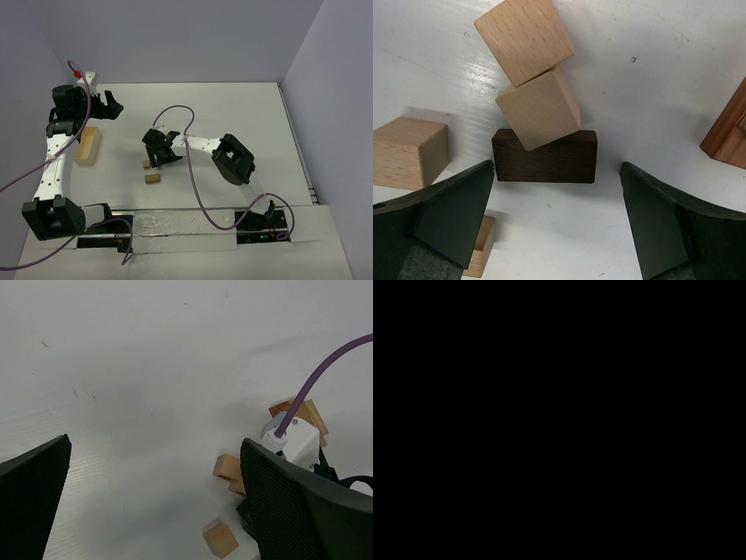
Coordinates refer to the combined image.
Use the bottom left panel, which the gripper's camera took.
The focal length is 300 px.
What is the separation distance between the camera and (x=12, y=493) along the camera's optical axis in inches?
3.63

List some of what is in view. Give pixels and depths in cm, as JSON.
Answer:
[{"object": "reddish-brown block", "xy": [305, 412], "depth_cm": 47.1}]

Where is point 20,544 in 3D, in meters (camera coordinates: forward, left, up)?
(0.098, 0.057, -0.043)

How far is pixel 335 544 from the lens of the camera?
0.224 ft

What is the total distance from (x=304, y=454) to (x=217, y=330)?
0.895ft

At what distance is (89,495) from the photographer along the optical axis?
14.96 inches

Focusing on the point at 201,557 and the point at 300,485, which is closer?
the point at 300,485

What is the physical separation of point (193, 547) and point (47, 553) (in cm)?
18.6

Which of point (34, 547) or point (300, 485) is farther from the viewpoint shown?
point (34, 547)

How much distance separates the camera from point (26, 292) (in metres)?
0.420

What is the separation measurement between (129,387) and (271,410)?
229 millimetres

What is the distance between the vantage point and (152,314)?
47.0cm

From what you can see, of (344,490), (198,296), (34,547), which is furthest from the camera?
(198,296)

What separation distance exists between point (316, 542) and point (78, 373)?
0.398 m

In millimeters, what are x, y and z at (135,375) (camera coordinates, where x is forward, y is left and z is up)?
(437, 78, 66)

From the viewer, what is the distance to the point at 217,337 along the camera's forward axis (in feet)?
1.621

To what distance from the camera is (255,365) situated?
0.501m

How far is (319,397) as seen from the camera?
0.521 metres
